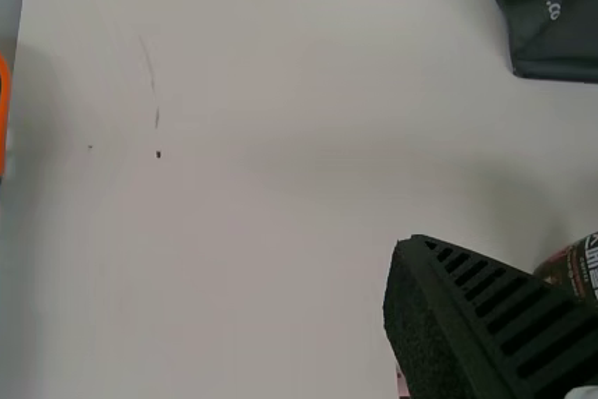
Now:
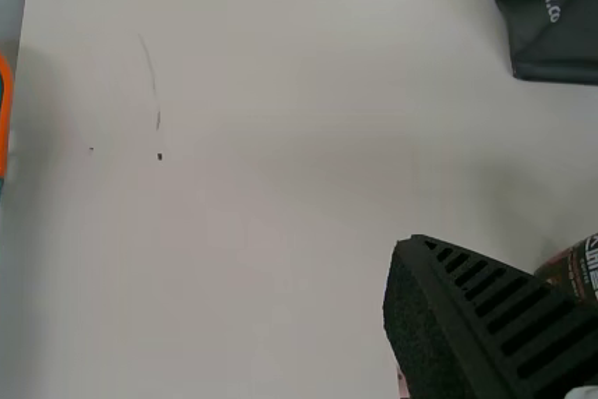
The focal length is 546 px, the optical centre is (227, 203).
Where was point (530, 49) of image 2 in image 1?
[530, 47]
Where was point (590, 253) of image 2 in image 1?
[589, 251]
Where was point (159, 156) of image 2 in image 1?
[158, 154]
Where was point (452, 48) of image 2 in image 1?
[451, 46]
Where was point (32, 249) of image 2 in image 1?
[30, 247]
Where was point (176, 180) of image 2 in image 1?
[175, 178]
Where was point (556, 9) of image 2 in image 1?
[557, 6]
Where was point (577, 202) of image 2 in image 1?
[577, 201]
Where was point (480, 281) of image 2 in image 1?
on the gripper
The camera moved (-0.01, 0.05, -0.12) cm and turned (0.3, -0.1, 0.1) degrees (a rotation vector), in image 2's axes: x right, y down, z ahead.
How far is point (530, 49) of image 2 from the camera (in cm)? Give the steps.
Match in image 1: (530, 47)
Lens distortion: small
Without the rotation = (530, 47) rotated by (-0.3, 0.1, -0.1) degrees = (531, 49)
Parallax in x = 531 - 530 = 1 px, too small to triangulate
Depth by eye: about 53.2 cm
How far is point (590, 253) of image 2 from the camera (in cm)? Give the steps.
Match in image 1: (589, 251)
Lens distortion: small
Without the rotation = (589, 251) rotated by (-0.3, 0.1, -0.1) degrees = (591, 253)
Parallax in x = 591 - 590 = 1 px, too small to triangulate
Depth by eye: about 39.4 cm
